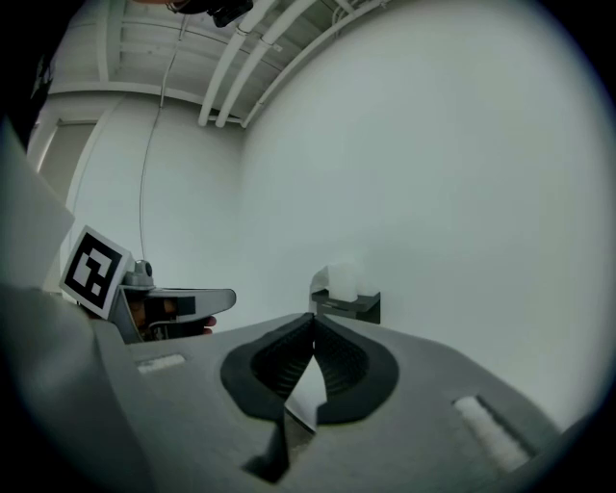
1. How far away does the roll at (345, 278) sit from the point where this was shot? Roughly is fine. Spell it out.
Four hundred five millimetres
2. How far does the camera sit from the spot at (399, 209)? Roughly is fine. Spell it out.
Three hundred thirty-seven millimetres
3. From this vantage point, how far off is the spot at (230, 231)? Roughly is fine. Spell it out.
One thousand one hundred eighty-four millimetres
